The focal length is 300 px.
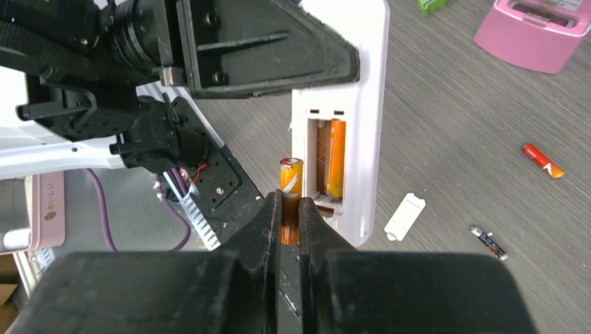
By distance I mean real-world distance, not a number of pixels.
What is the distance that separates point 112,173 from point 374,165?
577 millimetres

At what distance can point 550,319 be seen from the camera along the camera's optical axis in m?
0.302

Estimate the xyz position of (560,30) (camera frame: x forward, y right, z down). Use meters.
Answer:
(0.264, 0.232, -0.122)

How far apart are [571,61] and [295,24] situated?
336 millimetres

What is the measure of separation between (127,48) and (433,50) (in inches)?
13.03

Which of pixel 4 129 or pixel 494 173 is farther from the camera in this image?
pixel 494 173

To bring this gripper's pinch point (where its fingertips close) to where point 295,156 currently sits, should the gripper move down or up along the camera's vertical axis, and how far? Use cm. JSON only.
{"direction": "up", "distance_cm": 2.3}

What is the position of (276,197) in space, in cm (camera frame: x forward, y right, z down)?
(13.6, -0.9, 1.3)

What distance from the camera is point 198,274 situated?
0.033m

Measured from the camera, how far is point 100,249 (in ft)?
1.878

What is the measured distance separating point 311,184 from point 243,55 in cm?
7.8

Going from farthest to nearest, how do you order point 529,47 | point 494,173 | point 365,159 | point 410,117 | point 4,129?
point 410,117, point 494,173, point 529,47, point 4,129, point 365,159

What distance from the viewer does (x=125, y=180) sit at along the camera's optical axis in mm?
560

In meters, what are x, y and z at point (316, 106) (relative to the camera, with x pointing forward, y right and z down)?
(0.154, 0.010, -0.031)

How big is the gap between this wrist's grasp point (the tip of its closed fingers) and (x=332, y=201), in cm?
2.7

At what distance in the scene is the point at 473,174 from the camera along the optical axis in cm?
33.8

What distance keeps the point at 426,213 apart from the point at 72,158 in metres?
0.412

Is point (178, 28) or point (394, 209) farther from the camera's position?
point (394, 209)

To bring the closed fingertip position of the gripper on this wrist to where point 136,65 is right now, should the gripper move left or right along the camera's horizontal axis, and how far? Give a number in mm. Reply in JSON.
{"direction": "left", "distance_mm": 107}

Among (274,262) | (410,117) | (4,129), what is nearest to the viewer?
(274,262)

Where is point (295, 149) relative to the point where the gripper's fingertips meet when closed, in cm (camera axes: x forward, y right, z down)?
(1.8, 0.2, -2.7)

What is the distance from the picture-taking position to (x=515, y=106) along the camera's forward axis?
0.327 metres

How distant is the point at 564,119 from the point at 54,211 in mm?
832

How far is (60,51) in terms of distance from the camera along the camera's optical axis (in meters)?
0.181

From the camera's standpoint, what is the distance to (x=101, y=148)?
343mm

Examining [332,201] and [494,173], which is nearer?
[332,201]

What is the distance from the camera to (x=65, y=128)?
251mm
